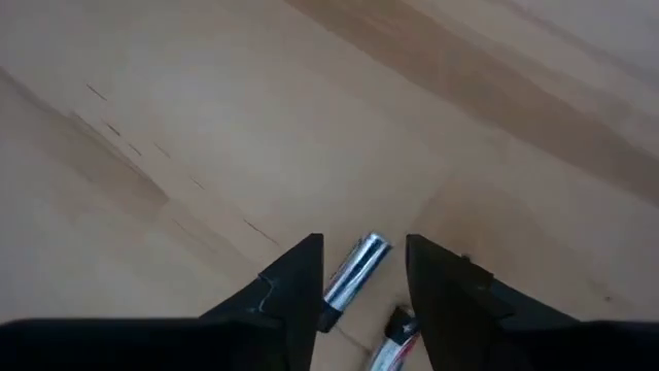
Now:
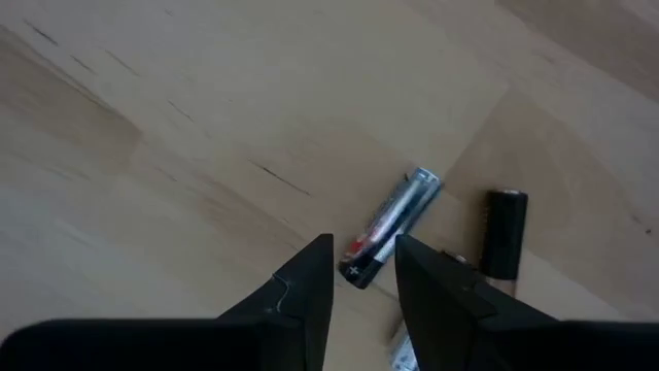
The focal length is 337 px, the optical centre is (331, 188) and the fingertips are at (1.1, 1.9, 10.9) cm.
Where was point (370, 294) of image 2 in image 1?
[333, 337]
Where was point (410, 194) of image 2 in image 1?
[364, 252]
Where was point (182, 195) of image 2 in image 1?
[192, 245]
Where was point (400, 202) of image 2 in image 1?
[354, 260]
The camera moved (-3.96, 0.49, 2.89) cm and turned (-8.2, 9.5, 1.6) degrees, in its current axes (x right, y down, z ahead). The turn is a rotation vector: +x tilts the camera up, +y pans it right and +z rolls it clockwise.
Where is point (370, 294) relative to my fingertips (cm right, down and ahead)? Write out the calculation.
Same point in image 1: (333, 337)
Lens distortion: small
Without the rotation = (333, 337) rotated by (8.2, -9.5, -1.6) degrees = (281, 284)
Disparity in x = 281 − 370 = -89 px
Pixels from centre = 281 − 331 = -50 px
Depth = (focal length × move right − pixels from centre × move ahead) / disparity = (337 × (-3.96) − (-50) × 2.89) / (-89) = (-1334.52 − (-144.5)) / (-89) = -1190.02 / (-89) = 13.4 cm
Right of the camera = (x − centre x) × depth / focal length = (370 − 331) × 13.4 / 337 = 1.6 cm
Down from the camera = (y − centre y) × depth / focal length = (294 − 188) × 13.4 / 337 = 4.2 cm
From the fingertips = (right, down, depth) − fingertips = (1.6, 4.2, 13.4) − (1.1, 1.9, 10.9) = (0.5, 2.3, 2.5) cm
Is that point where the fingertips would close? no
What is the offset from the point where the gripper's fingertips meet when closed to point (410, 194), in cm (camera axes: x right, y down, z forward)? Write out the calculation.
Same point in image 1: (364, 252)
Lens distortion: small
Without the rotation = (364, 252) rotated by (8.2, -9.5, -1.6) degrees = (309, 203)
Disparity in x = 309 − 410 = -101 px
Pixels from centre = 309 − 331 = -22 px
Depth = (focal length × move right − pixels from centre × move ahead) / disparity = (337 × (-3.96) − (-22) × 2.89) / (-101) = (-1334.52 − (-63.58)) / (-101) = -1270.94 / (-101) = 12.6 cm
Right of the camera = (x − centre x) × depth / focal length = (410 − 331) × 12.6 / 337 = 3.0 cm
Down from the camera = (y − centre y) × depth / focal length = (194 − 188) × 12.6 / 337 = 0.2 cm
From the fingertips = (right, down, depth) − fingertips = (3.0, 0.2, 12.6) − (1.1, 1.9, 10.9) = (1.9, -1.7, 1.7) cm
Is that point where the fingertips would close? no
